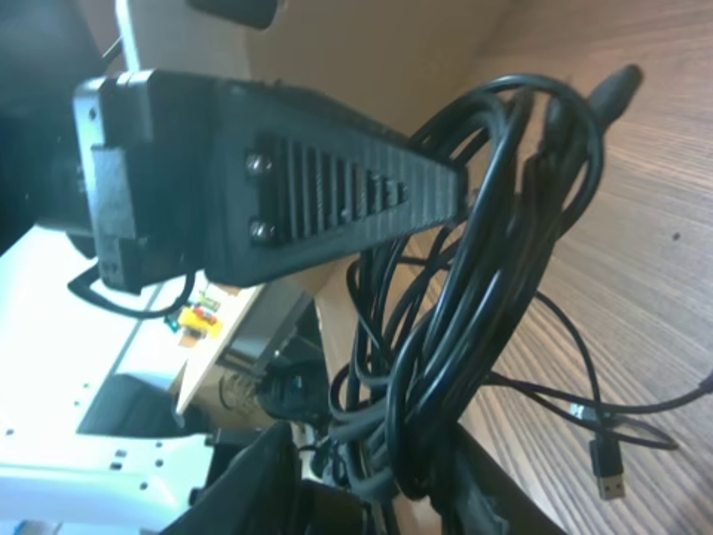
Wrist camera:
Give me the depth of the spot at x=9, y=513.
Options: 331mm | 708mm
331mm
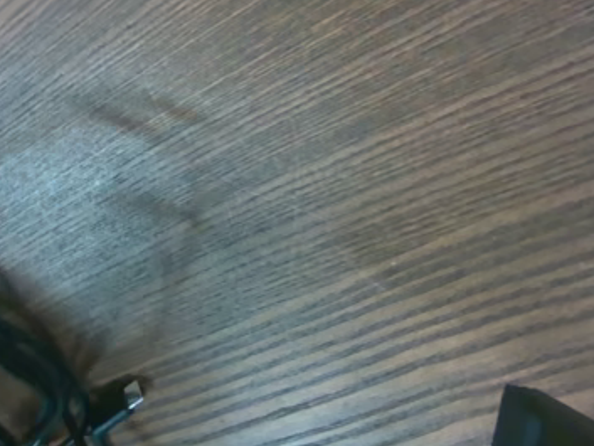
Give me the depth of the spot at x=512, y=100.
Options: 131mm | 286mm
131mm
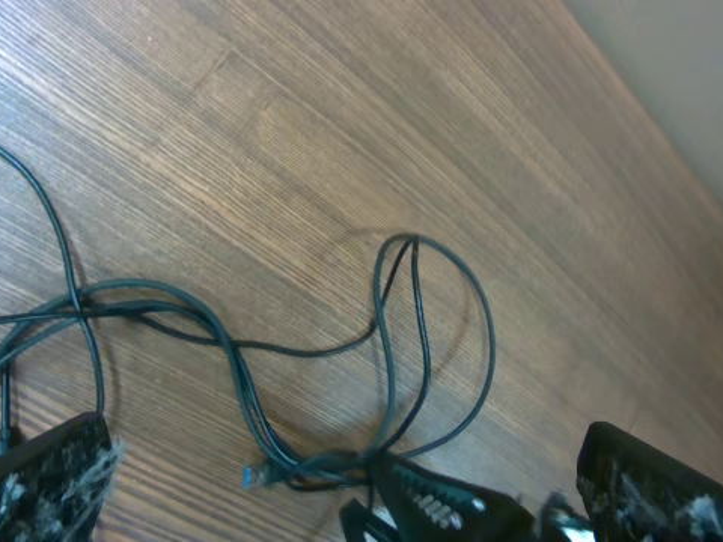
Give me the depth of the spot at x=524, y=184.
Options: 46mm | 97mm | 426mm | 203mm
426mm
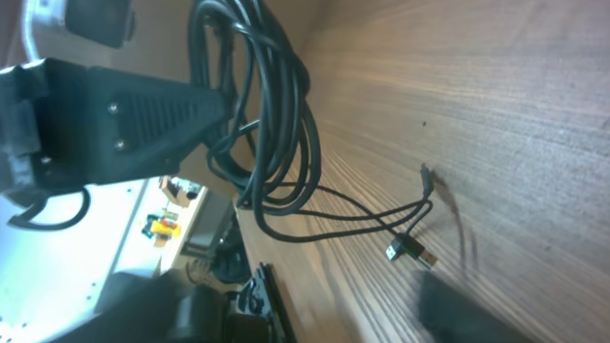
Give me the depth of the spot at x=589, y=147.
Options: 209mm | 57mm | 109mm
209mm
